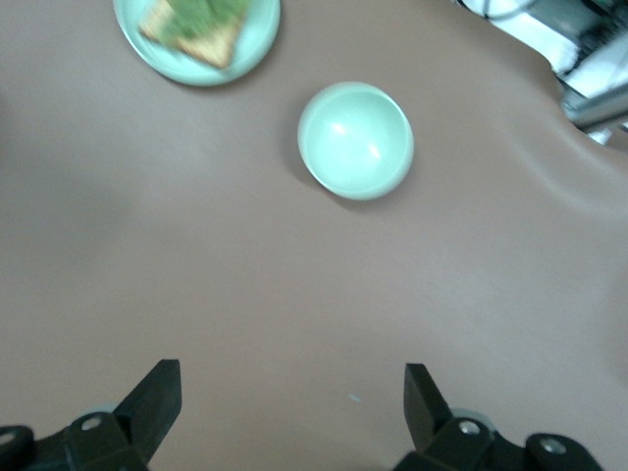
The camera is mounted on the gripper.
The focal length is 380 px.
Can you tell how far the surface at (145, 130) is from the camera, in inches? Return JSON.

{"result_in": 19.4}

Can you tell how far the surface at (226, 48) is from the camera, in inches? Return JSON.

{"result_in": 18.6}

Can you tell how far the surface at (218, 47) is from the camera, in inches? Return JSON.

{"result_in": 18.6}

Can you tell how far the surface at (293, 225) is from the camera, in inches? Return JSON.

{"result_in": 20.1}

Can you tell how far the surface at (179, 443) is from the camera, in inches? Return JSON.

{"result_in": 20.0}

